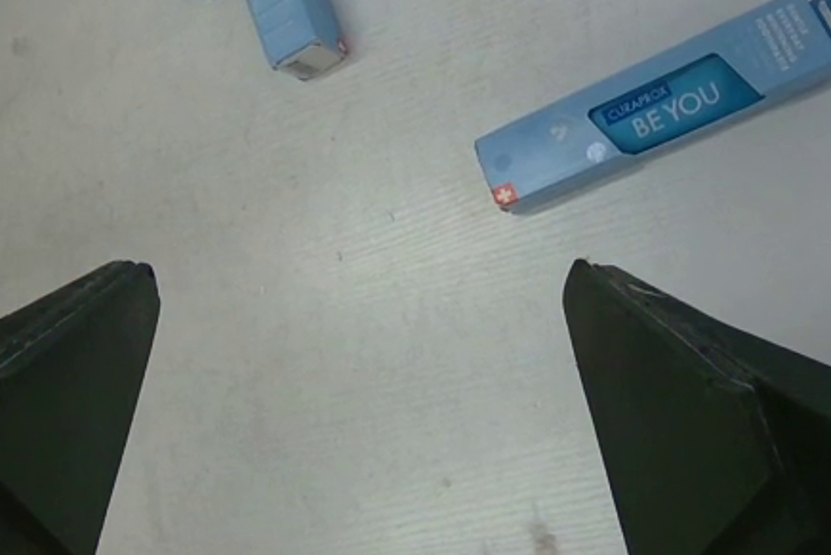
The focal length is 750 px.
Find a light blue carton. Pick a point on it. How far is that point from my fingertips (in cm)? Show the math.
Where the fingertips would meet: at (347, 264), depth ≈ 14.9 cm
Light blue carton: at (788, 46), depth ≈ 31.6 cm
Ahead = object depth − fingertip depth = 31.6 − 14.9 = 16.7 cm
Right of the fingertips ≈ 18.4 cm
Down from the fingertips ≈ -7.1 cm
Straight-line distance = √(ahead² + right² + down²) = √(16.7² + 18.4² + (-7.1)²) = 25.8 cm
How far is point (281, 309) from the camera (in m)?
0.438
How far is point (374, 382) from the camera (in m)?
0.409
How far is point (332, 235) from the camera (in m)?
0.430
